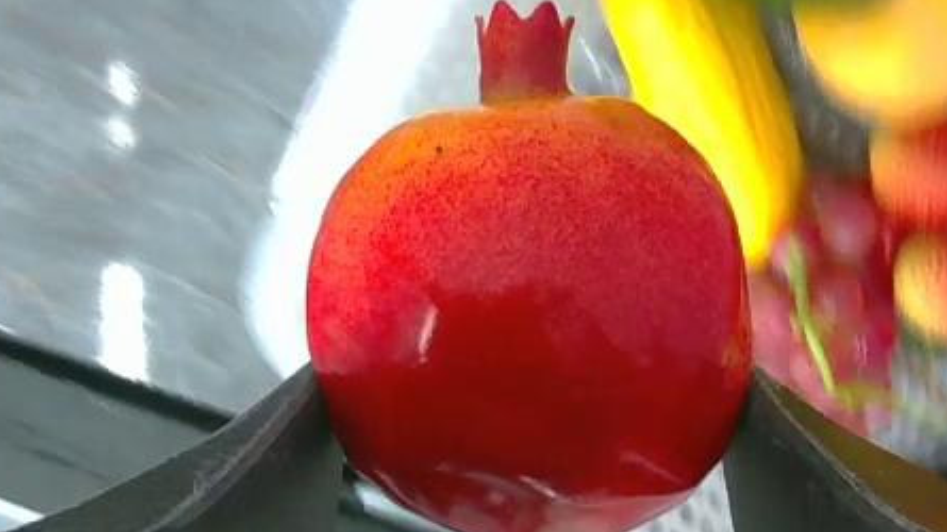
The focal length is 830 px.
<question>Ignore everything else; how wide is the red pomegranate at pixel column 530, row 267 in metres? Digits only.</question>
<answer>0.070</answer>
